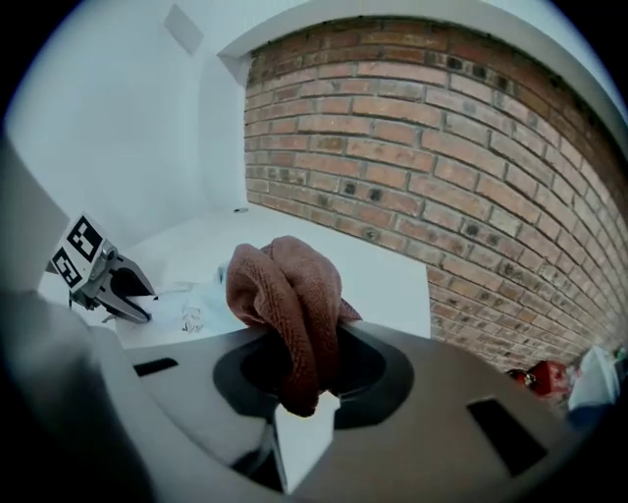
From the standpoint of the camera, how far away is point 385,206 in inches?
15.83

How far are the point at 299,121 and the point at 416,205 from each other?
45.2 cm

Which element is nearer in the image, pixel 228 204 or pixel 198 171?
pixel 198 171

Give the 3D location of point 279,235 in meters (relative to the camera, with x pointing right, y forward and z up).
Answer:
(-0.110, 0.458, 0.037)

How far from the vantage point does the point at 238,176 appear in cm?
62.9

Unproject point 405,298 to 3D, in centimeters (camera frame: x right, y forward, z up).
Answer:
(20.4, 29.1, -11.4)

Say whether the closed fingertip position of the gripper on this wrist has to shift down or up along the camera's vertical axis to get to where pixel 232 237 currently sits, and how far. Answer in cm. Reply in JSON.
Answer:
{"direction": "up", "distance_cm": 8.3}

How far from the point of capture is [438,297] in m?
0.418

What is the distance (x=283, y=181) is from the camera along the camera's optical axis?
0.547 meters

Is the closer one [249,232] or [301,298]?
[301,298]

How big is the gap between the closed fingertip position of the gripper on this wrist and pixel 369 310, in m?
0.204

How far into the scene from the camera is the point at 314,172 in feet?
1.532

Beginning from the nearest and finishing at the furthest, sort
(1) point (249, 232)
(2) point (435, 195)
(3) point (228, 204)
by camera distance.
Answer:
(2) point (435, 195), (1) point (249, 232), (3) point (228, 204)

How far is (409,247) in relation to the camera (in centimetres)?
41.1

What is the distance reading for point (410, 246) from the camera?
0.408 m

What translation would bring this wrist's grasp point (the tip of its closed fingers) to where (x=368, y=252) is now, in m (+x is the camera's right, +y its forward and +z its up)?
(0.168, 0.319, 0.036)

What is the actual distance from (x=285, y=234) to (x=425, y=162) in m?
0.448

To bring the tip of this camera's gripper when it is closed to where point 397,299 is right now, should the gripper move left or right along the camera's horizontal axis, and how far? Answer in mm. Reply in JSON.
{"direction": "right", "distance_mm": 188}

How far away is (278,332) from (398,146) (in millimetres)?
458

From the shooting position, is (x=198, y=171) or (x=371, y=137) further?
(x=198, y=171)

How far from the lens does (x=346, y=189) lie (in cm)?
43.7

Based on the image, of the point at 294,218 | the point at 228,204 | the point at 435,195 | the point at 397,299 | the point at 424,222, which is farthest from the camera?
the point at 228,204

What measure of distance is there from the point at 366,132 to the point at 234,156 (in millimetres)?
565

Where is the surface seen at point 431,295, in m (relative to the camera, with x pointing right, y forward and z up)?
(0.410, 0.429, -0.169)

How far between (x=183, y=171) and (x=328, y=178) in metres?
0.556

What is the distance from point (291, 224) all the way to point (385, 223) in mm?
316

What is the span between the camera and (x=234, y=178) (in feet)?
2.018
